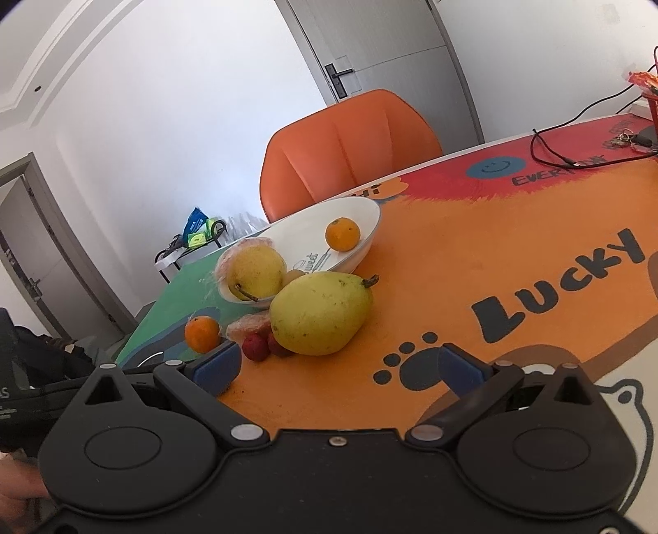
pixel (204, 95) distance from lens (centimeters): 160.8
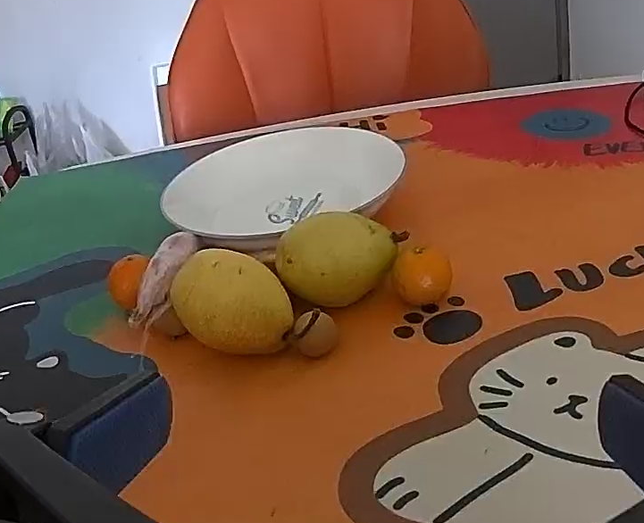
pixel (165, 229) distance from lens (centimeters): 58.0
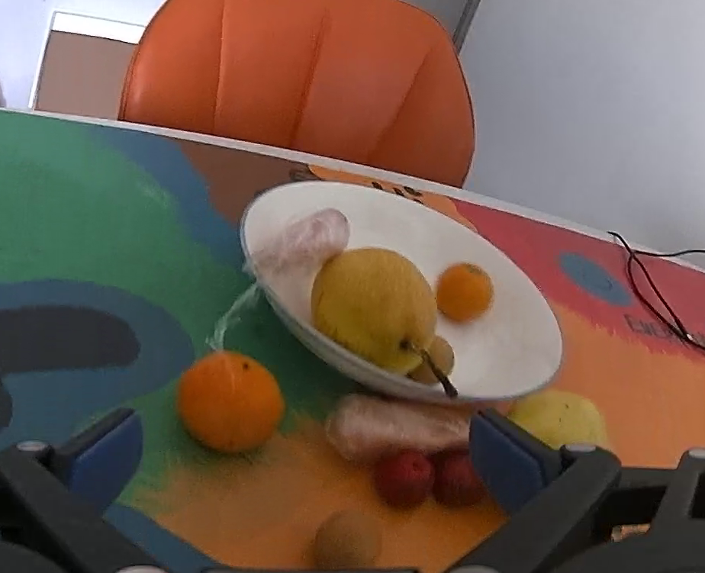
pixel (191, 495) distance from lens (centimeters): 20.4
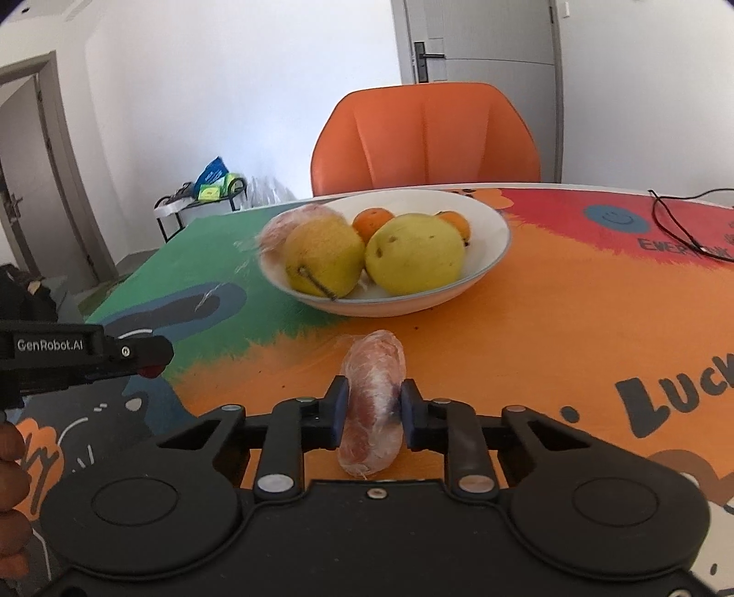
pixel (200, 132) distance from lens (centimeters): 171.1
